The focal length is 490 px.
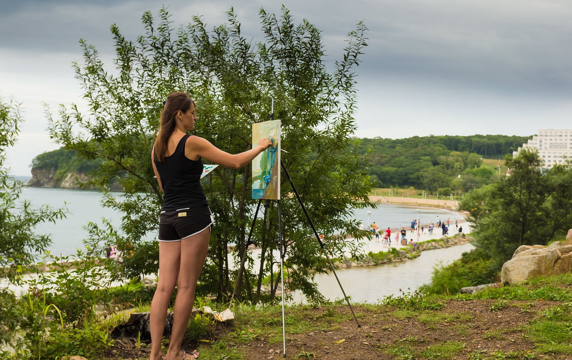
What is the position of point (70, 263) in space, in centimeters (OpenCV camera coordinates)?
(-227, 88, 520)

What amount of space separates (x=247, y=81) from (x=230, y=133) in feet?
4.84

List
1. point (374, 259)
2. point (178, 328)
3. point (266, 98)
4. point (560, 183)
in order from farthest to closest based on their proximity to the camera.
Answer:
point (374, 259) → point (560, 183) → point (266, 98) → point (178, 328)

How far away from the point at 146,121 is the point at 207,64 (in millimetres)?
1807

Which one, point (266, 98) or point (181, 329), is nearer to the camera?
point (181, 329)

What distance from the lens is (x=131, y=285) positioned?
12528mm

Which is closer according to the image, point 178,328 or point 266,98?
point 178,328

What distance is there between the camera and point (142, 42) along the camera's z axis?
998 centimetres

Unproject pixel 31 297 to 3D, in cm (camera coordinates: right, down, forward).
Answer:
(-257, 119, 500)

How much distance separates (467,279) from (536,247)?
11.2 m

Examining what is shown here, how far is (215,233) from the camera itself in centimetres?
869

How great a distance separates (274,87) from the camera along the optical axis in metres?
8.75

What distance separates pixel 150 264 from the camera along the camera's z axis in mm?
9786

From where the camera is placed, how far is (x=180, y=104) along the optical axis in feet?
12.8

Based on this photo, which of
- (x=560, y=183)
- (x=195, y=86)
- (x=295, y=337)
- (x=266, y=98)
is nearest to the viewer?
(x=295, y=337)

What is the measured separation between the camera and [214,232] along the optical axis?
870 cm

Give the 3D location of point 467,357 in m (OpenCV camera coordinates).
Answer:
(1.55, 1.52, 4.18)

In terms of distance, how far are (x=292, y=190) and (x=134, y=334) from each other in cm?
493

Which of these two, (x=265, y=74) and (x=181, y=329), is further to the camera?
(x=265, y=74)

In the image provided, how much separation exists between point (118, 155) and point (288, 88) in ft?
12.0

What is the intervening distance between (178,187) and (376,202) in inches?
273

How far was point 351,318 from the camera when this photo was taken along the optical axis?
18.8 feet

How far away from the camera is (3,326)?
304 inches
